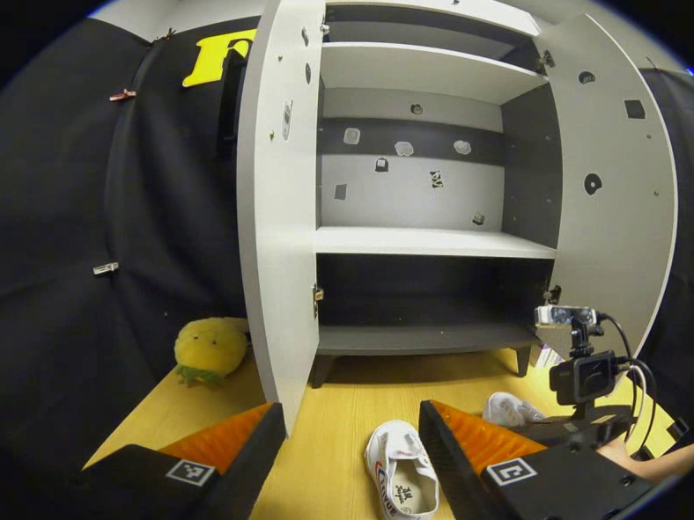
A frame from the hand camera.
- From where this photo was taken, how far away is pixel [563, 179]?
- I'd say 40 centimeters.
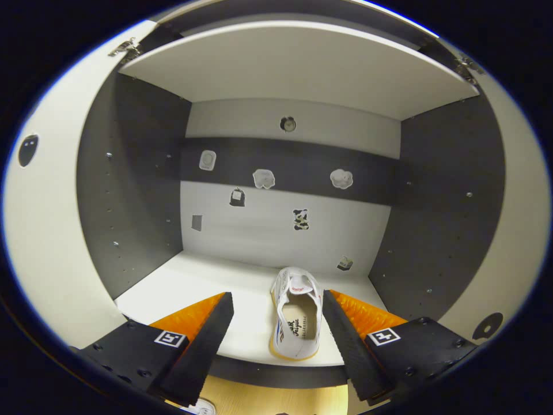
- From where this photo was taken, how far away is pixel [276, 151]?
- I'd say 36 centimeters.
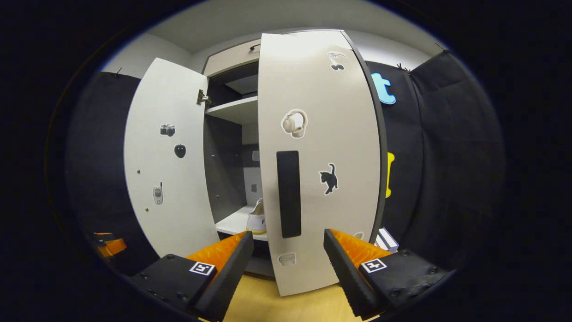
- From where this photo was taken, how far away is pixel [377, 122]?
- I'd say 26 centimeters.
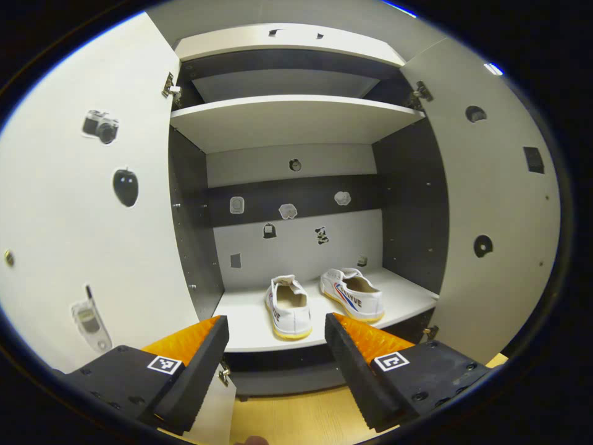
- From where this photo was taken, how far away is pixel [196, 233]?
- I'd say 35 centimeters.
